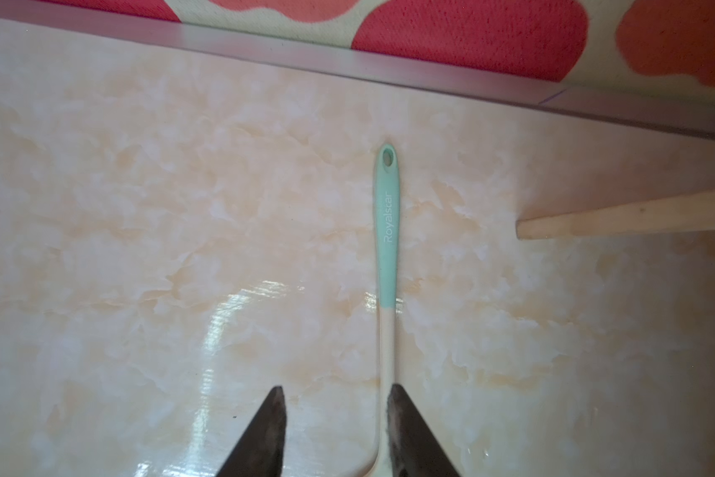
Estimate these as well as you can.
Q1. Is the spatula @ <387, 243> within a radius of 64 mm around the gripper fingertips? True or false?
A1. False

